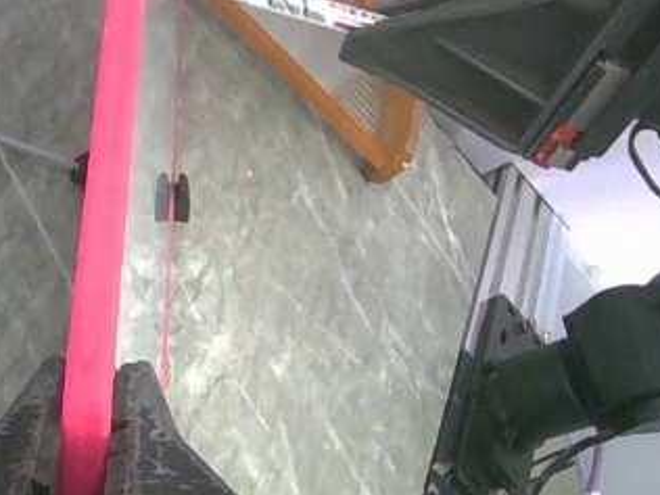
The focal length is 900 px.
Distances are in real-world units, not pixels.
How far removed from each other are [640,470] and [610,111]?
55.8cm

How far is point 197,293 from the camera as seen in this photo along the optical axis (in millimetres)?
507

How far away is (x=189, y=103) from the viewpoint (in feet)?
1.87

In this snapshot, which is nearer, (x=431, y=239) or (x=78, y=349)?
(x=78, y=349)

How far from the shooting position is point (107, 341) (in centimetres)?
11.1

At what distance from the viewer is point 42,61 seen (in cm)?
48.7

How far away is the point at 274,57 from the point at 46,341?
0.30 meters

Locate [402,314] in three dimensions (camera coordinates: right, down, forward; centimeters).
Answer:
(4.7, 4.7, 65.6)

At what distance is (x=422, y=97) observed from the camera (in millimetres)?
378

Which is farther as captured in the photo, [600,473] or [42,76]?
[600,473]

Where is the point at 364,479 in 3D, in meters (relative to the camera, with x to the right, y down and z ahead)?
(0.019, 0.138, 0.548)

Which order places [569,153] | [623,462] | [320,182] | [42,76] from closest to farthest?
[569,153]
[42,76]
[320,182]
[623,462]

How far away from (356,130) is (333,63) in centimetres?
6.9

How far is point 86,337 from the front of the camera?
111 millimetres

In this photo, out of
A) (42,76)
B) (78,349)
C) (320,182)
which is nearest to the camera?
(78,349)

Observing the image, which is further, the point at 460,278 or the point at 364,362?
the point at 460,278

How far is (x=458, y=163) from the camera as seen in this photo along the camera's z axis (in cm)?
82.7

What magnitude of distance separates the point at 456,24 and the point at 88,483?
11.41 inches

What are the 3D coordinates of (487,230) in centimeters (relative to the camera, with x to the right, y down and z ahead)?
(12.8, -1.4, 81.0)

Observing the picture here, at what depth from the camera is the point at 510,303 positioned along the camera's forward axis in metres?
0.76

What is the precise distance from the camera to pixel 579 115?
0.36 m

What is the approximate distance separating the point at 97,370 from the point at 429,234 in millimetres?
630

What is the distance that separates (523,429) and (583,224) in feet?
1.08
